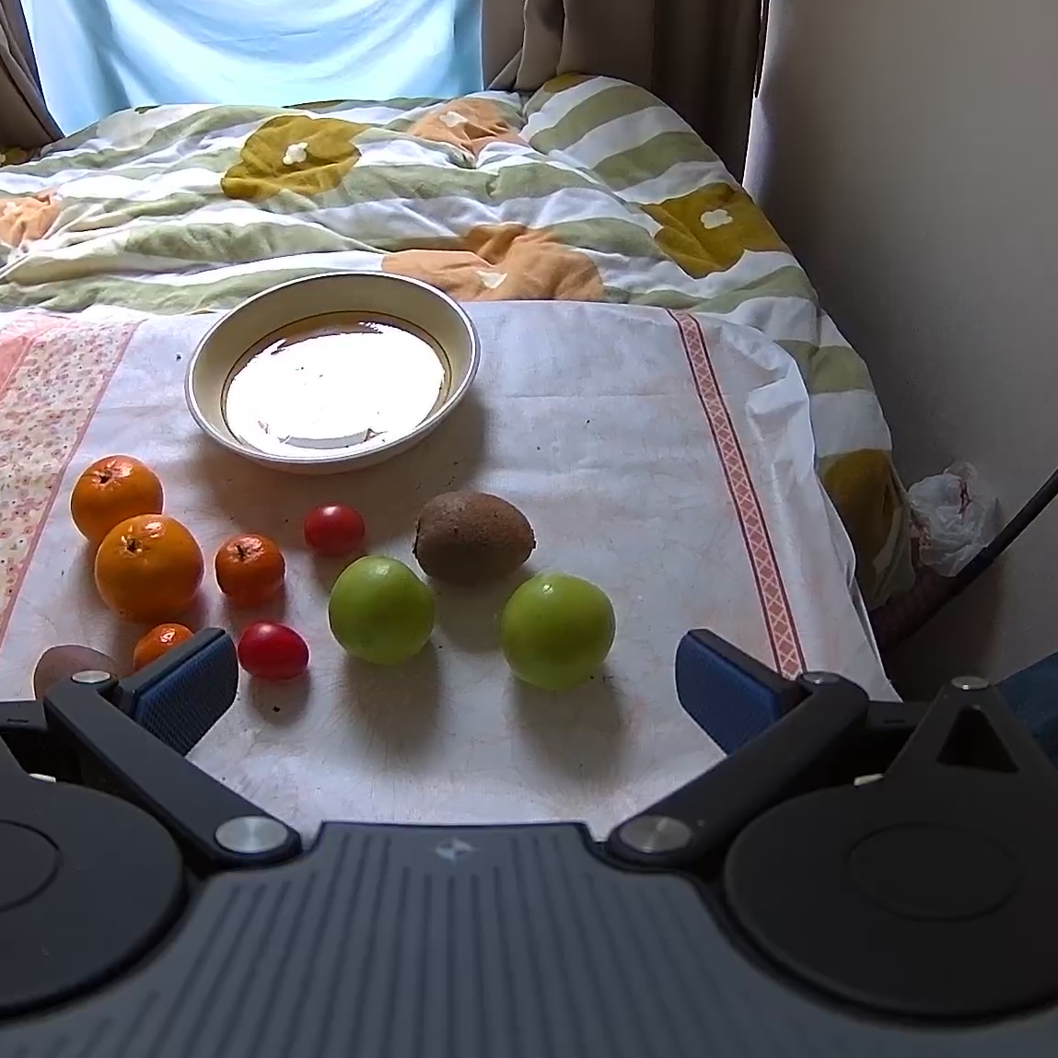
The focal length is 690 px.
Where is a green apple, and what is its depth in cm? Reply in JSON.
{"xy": [556, 615], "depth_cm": 30.6}
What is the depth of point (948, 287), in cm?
74.9
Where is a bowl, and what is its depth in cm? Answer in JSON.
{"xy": [331, 370], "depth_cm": 48.1}
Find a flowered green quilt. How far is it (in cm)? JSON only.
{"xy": [581, 191], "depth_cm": 94.5}
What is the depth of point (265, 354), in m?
0.493
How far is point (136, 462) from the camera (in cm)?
38.7
